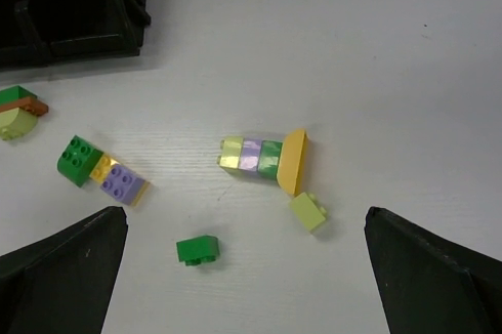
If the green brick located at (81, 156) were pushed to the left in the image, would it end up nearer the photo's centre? no
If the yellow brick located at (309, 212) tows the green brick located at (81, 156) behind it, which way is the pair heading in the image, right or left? right
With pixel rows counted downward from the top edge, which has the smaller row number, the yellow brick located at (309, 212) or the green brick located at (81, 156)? the green brick
